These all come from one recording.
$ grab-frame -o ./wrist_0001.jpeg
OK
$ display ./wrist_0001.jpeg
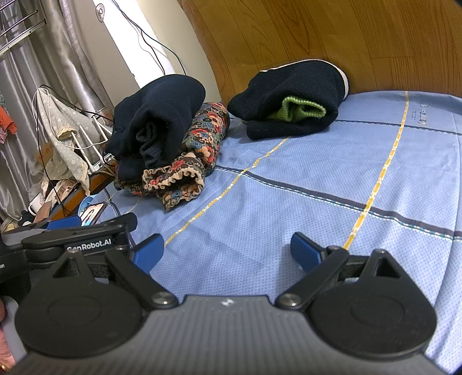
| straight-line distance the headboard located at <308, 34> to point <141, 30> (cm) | 59 |
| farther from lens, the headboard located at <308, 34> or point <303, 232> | headboard located at <308, 34> |
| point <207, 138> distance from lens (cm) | 31 |
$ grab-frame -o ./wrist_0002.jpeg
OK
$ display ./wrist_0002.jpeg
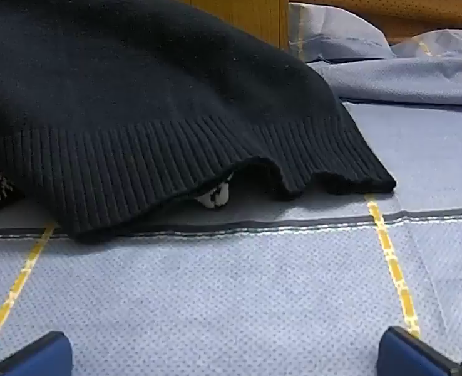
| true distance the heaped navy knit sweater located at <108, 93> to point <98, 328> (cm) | 11 |
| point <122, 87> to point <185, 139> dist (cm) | 4 |
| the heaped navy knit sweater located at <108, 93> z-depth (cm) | 21 |
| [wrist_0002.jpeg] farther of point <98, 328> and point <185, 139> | point <185, 139> |
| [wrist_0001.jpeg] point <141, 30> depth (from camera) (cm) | 55 |
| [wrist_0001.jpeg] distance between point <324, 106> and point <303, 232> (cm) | 19 |
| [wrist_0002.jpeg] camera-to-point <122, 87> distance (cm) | 21 |
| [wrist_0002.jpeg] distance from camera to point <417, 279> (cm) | 17 |
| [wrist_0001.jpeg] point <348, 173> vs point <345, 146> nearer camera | point <348, 173> |
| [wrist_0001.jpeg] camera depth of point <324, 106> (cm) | 26 |
